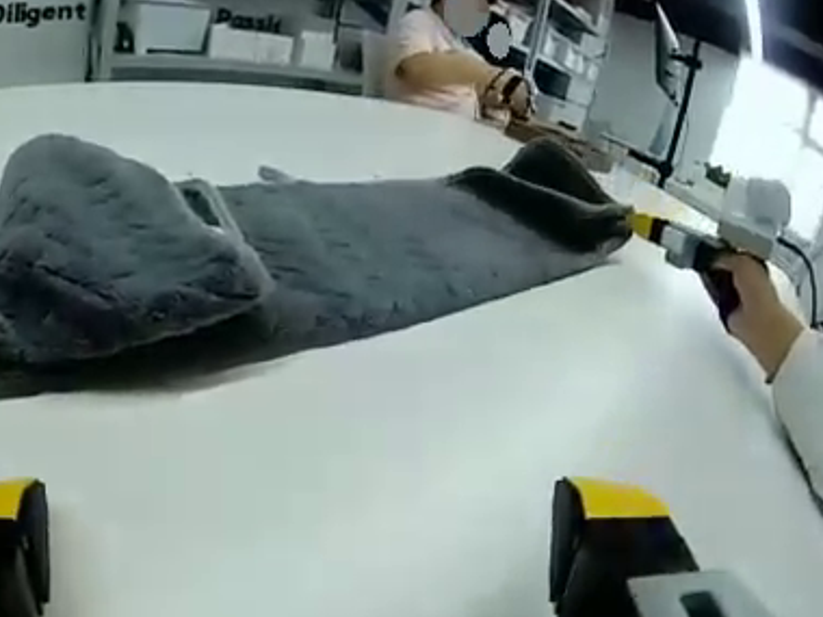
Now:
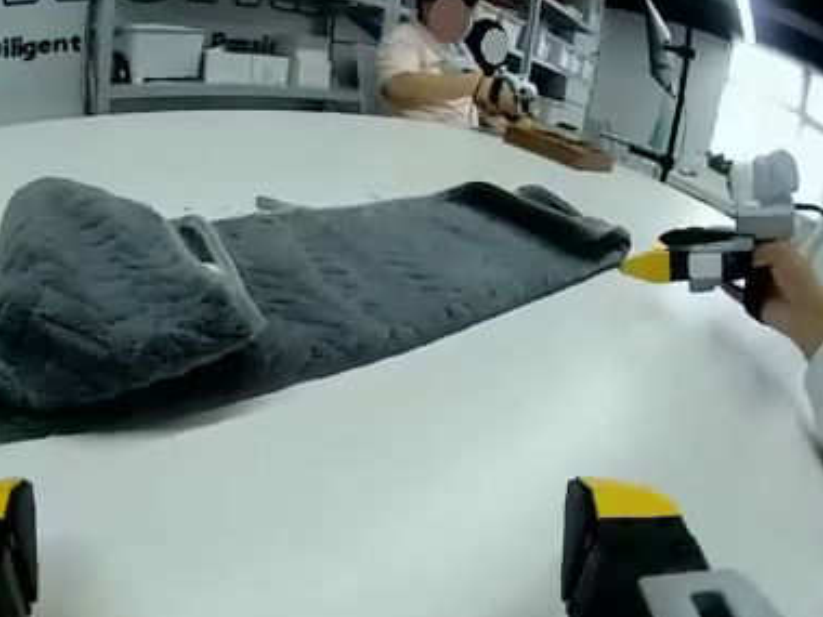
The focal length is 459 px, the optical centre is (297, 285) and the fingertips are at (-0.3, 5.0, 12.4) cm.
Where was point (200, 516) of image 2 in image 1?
[200, 482]
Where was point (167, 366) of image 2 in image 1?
[174, 324]
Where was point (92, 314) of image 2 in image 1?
[96, 269]
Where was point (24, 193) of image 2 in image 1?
[27, 149]
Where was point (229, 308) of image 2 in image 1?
[238, 268]
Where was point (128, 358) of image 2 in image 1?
[133, 314]
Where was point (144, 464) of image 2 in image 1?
[141, 426]
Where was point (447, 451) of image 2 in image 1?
[445, 430]
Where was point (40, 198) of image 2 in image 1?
[43, 153]
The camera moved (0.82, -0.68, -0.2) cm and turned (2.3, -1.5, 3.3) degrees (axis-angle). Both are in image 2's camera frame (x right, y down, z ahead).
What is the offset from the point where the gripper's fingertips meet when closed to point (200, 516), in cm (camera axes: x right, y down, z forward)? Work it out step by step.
In image 1: (200, 482)
Lens distortion: too large to triangulate
Depth by eye ~ 13.8 cm
Right of the camera ~ -3.3 cm
Down from the camera ~ 7.8 cm
From the fingertips = (right, down, depth) - fingertips = (-3.3, 7.8, 13.8) - (-0.3, 5.0, 12.4) = (-3.0, 2.8, 1.4) cm
If I closed now, would that point be between the fingertips? no
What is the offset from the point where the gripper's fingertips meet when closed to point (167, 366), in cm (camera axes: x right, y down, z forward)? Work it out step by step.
In image 1: (174, 324)
Lens distortion: small
Without the rotation = (174, 324) rotated by (-2.3, 1.5, -3.3) degrees = (189, 349)
Shift in x = 189 - 167 = 22 px
Pixels from centre = 189 - 297 = -108 px
Depth = (focal length * move right - pixels from centre * move ahead) / shift = (459 * 0.82 - (-108) * (-0.2)) / 22 = (376.38 - 21.6) / 22 = 354.78 / 22 = 16.1 cm
Right of the camera ~ -4.7 cm
Down from the camera ~ 3.0 cm
From the fingertips = (right, down, depth) - fingertips = (-4.7, 3.0, 16.1) - (-0.3, 5.0, 12.4) = (-4.4, -2.0, 3.7) cm
If I closed now, would that point be between the fingertips? no
